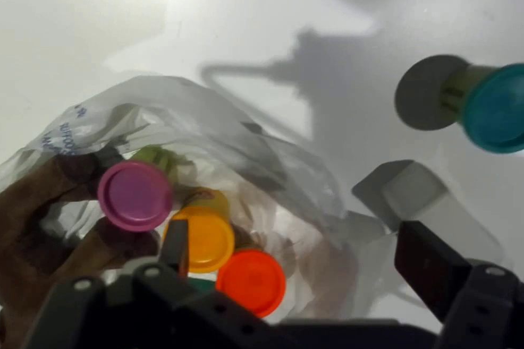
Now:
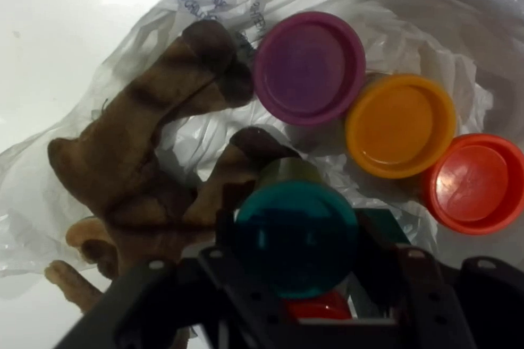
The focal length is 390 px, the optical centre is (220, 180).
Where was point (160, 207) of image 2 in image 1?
[32, 268]
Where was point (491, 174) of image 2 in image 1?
[265, 278]
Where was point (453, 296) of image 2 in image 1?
on the gripper
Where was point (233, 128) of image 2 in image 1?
hidden
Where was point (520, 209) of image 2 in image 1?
[279, 305]
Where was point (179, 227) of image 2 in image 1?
[46, 283]
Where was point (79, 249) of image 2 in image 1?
out of view
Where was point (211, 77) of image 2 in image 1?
[74, 185]
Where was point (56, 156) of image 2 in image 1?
out of view
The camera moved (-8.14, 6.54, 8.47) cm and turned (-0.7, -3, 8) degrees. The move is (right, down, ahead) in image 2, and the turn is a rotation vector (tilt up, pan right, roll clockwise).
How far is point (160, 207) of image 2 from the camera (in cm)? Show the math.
Same point in image 1: (32, 268)
Lens distortion: small
Without the rotation = (32, 268) rotated by (0.7, 3, -8) degrees = (70, 284)
Shift in x = 70 − 160 = -90 px
Pixels from centre = 70 − 220 = -150 px
Depth = (focal length × move right − pixels from centre × move ahead) ÷ shift = (390 × (-8.14) − (-150) × 8.47) ÷ (-90) = (-3174.6 − (-1270.5)) ÷ (-90) = -1904.1 ÷ (-90) = 21.2 cm
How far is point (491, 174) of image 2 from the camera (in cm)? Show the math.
Same point in image 1: (265, 278)
Lens distortion: small
Without the rotation = (265, 278) rotated by (0.7, 3, -8) degrees = (299, 265)
Shift in x = 299 − 491 = -192 px
Pixels from centre = 299 − 220 = 79 px
Depth = (focal length × move right − pixels from centre × move ahead) ÷ shift = (390 × (-8.14) − 79 × 8.47) ÷ (-192) = (-3174.6 − 669.13) ÷ (-192) = -3843.73 ÷ (-192) = 20.0 cm
